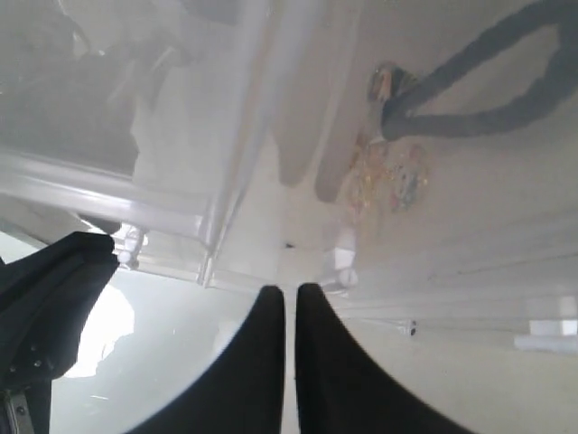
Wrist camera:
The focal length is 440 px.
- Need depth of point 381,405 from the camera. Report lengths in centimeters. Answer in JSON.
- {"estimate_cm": 6.6}
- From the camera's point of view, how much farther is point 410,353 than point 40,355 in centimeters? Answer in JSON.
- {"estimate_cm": 10.3}
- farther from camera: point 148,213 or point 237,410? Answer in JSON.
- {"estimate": "point 148,213"}
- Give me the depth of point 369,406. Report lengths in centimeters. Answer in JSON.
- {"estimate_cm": 6.6}
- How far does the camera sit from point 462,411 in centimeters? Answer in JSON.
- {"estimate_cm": 23.9}
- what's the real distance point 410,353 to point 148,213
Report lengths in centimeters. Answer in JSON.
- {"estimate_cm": 24.2}
